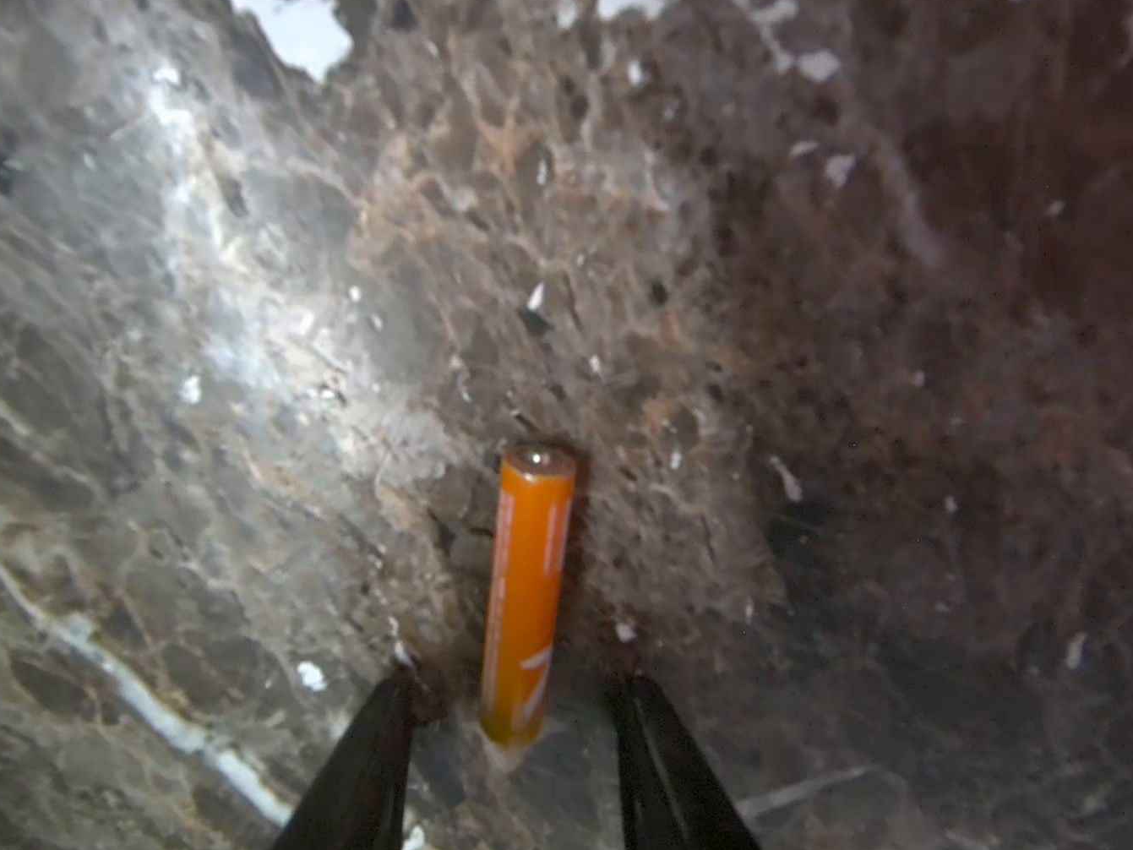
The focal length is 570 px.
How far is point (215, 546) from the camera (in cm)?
9.0
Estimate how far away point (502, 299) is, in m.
0.08
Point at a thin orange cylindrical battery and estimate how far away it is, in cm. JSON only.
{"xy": [541, 469], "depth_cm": 7.7}
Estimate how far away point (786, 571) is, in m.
0.09
